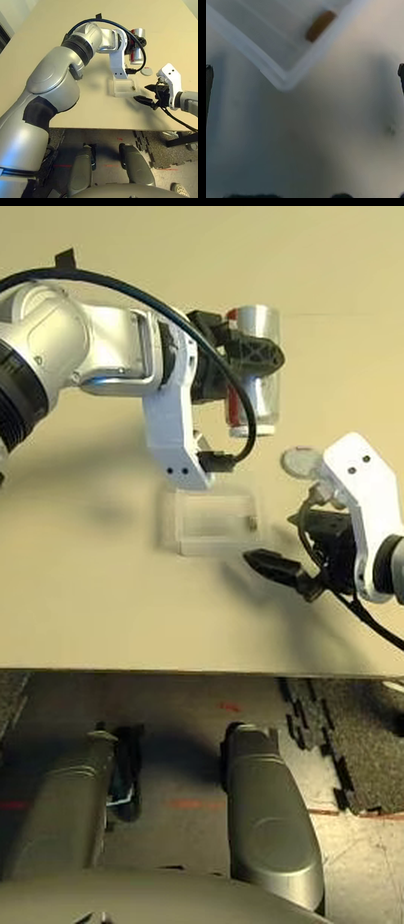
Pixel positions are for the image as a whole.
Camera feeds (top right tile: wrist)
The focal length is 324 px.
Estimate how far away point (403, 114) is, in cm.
14.1
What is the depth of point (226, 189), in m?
0.14
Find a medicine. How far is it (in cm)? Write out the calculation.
Pixel: (319, 24)
Opposite edges: (307, 39), (331, 11)
Size in pixels = √((331 - 307)² + (39 - 11)²) = 37 px
Actual size ≈ 2.0 cm
Distance = focal length × actual size / size in pixels = 324 × 2.0 / 37 = 17.5 cm
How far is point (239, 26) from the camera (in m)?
0.17
